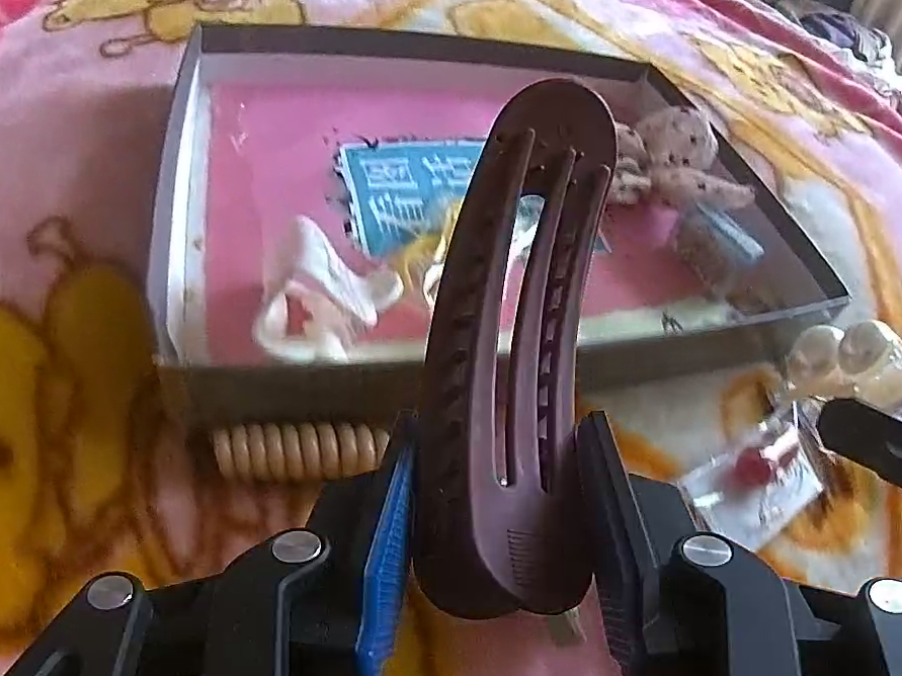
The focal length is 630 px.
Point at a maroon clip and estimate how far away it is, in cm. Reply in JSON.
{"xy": [501, 539], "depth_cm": 9.8}
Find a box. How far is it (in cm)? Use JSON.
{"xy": [265, 114], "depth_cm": 30.7}
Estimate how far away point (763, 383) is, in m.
0.27
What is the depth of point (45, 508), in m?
0.14
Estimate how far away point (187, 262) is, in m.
0.23
